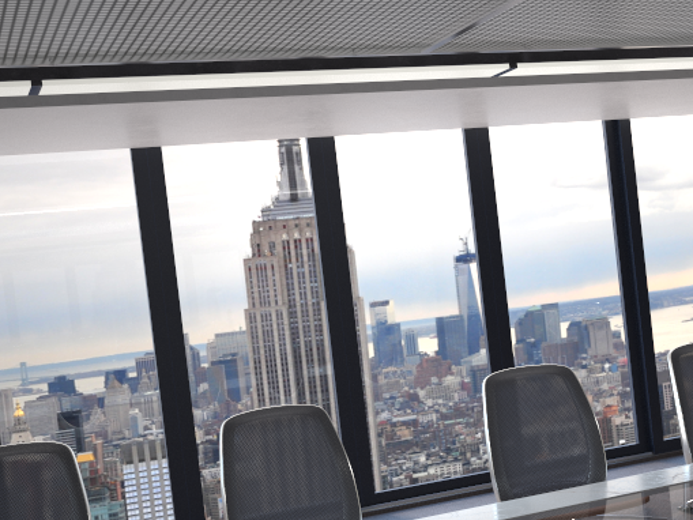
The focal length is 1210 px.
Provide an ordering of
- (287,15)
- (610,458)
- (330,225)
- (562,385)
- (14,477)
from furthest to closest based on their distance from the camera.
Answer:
(610,458), (330,225), (562,385), (14,477), (287,15)

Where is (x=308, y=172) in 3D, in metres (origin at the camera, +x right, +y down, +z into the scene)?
(-0.25, -0.59, 8.19)

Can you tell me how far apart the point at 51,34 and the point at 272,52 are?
723 mm

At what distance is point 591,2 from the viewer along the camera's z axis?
3.43 m

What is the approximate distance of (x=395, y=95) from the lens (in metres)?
6.47

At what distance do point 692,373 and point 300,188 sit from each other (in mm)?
3802

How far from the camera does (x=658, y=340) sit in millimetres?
8895

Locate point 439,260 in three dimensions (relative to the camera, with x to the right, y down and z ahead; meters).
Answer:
(0.65, 0.00, 8.44)

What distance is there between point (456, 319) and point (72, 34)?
5.49m

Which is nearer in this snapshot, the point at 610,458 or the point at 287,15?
the point at 287,15

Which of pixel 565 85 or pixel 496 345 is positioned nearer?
pixel 565 85

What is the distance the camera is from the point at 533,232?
867 centimetres

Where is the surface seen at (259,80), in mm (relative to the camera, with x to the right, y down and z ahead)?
(-352, -734, 5068)

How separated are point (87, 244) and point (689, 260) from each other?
4.40m

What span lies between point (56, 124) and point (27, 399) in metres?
2.01

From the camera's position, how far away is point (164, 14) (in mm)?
3131

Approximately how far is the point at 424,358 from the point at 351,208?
3.77 feet

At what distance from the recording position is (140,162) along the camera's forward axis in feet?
25.7

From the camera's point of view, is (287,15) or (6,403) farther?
(6,403)

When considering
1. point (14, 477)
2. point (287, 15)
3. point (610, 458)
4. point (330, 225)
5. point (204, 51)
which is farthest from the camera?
point (610, 458)

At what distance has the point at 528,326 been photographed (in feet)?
28.3

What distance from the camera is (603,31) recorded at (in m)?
3.92

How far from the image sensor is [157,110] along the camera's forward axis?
6.21m
